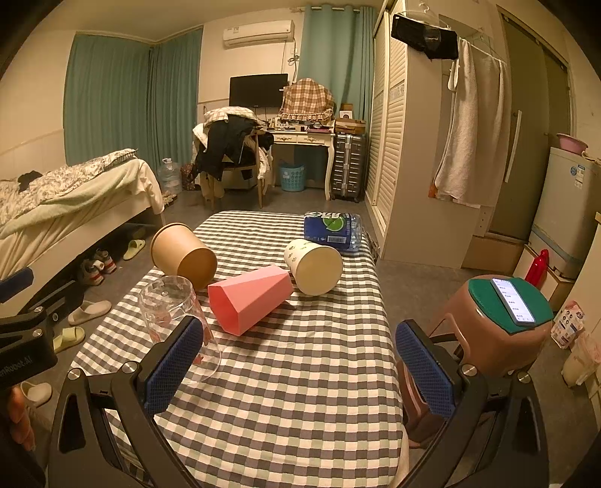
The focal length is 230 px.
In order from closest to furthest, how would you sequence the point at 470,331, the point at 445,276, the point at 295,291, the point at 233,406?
the point at 233,406
the point at 295,291
the point at 470,331
the point at 445,276

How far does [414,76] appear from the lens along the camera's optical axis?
811 millimetres

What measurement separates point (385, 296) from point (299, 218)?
29.09 inches

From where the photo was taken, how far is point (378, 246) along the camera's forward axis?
4.965 ft

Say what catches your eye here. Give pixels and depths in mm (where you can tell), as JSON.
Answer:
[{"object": "checked tablecloth", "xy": [301, 357], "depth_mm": 230}, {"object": "white printed paper cup", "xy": [314, 267], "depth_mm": 300}, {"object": "pink faceted cup", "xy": [250, 298], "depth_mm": 239}, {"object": "clear glass cup", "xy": [177, 323]}, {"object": "brown stool", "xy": [500, 323]}, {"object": "brown paper cup", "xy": [184, 255], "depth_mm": 277}]

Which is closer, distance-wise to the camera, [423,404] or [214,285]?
[214,285]

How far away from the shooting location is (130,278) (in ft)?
3.48

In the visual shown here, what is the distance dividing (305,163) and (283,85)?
3.262 feet

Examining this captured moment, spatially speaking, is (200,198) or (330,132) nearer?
(330,132)

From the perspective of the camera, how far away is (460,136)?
88.2 centimetres

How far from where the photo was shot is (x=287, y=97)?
2140mm

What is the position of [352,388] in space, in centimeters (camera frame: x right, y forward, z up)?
(5.1, 19.5, -13.4)

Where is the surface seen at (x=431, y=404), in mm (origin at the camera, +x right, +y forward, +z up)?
(50, 63, -58)

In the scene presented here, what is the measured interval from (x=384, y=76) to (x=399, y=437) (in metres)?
2.31

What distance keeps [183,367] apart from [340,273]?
0.26 m

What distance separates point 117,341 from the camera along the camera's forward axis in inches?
8.25

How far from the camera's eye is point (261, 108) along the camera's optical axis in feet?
7.60

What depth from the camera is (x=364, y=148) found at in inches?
81.37
